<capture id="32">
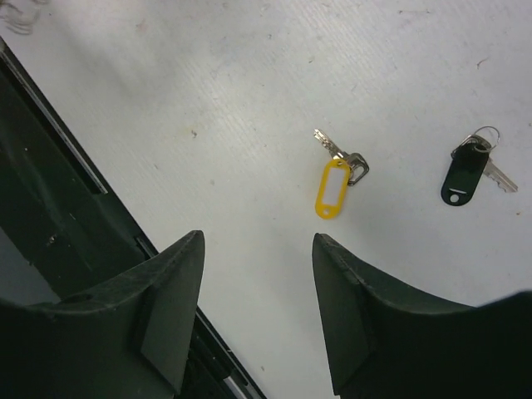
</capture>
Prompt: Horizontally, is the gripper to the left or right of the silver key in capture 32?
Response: left

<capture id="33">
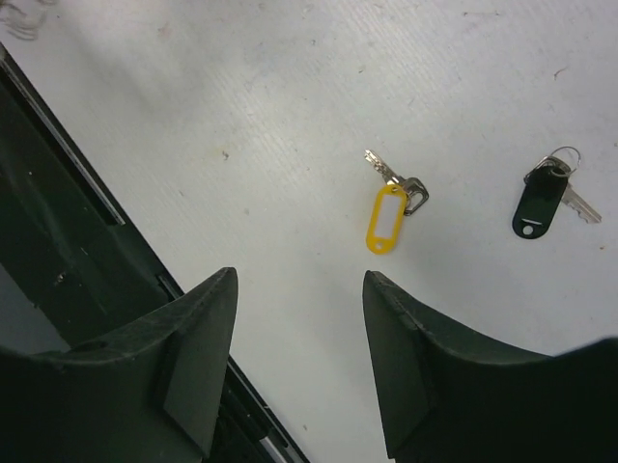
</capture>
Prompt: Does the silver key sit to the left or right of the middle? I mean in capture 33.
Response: right

